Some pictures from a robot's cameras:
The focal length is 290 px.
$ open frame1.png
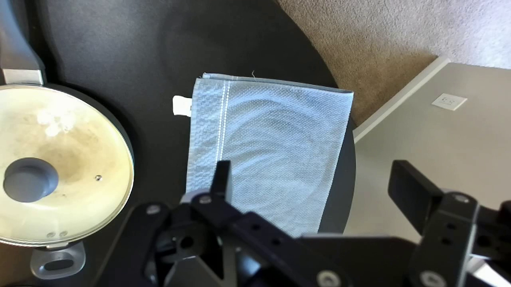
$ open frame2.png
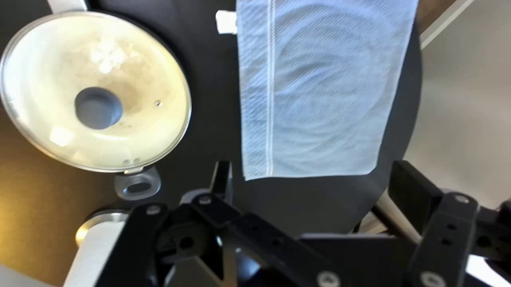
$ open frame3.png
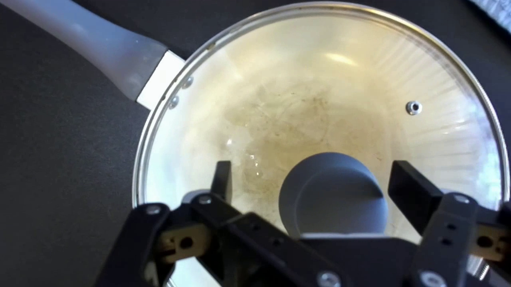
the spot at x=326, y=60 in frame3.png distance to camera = 25.3 cm
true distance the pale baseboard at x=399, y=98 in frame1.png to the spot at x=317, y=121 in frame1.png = 99.3 cm
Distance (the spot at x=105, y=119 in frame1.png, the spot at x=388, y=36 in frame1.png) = 123.5 cm
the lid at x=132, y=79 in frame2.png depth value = 51.6 cm
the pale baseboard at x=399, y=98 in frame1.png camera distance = 137.5 cm
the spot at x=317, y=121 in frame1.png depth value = 56.6 cm
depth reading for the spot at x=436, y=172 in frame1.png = 101.8 cm
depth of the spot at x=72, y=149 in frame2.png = 53.3 cm
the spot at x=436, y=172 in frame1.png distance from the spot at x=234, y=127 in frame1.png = 81.7 cm
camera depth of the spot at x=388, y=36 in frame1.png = 128.4 cm
